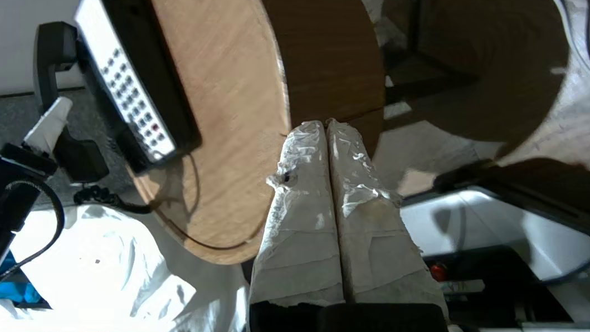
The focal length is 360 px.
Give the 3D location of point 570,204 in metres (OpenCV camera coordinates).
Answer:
(0.551, 0.076, 0.717)

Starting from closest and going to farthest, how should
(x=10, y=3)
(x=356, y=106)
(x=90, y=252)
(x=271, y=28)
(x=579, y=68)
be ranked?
(x=271, y=28) → (x=356, y=106) → (x=10, y=3) → (x=579, y=68) → (x=90, y=252)

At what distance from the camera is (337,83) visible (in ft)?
1.10

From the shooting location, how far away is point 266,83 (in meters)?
0.30

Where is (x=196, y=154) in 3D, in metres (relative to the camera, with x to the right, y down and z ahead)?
(-0.118, -0.015, 0.425)

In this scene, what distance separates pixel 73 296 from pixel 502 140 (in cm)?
104.4

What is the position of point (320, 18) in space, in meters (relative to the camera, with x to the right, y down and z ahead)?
(0.022, -0.134, 0.320)

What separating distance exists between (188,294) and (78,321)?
32.1 cm

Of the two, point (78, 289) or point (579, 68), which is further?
point (78, 289)

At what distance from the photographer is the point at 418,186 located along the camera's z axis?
0.95 metres

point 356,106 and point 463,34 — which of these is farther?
point 463,34

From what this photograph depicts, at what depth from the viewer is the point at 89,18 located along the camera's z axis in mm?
393

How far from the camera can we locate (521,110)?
73.1 centimetres

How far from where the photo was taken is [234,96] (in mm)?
343

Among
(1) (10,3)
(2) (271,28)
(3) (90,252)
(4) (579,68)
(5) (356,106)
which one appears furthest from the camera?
(3) (90,252)

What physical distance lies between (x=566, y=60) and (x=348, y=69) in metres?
0.56

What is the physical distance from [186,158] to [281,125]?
0.19 m

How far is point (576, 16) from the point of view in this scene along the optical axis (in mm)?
627

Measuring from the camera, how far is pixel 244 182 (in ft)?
1.22

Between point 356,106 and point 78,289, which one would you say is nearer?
point 356,106

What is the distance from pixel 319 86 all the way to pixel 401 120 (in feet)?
2.20

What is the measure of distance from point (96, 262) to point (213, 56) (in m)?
0.65

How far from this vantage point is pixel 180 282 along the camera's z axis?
80.7 centimetres
